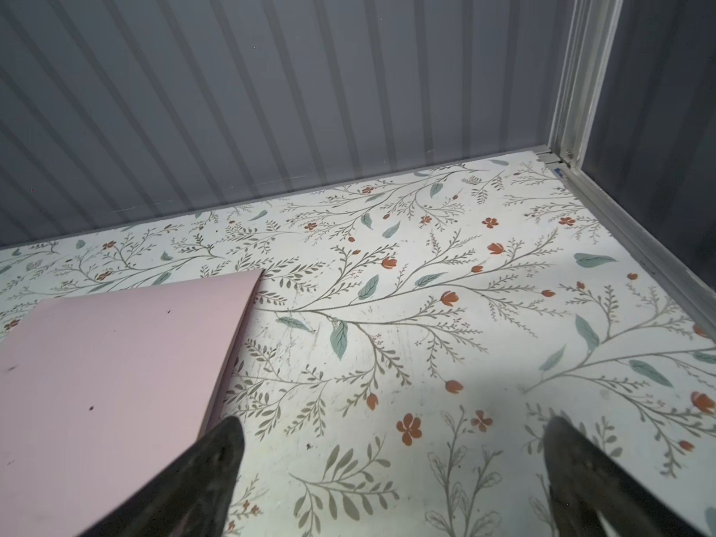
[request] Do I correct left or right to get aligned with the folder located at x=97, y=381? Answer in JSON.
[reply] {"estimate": "left"}
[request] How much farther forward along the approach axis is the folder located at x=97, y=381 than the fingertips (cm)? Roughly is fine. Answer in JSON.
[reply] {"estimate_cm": 13}
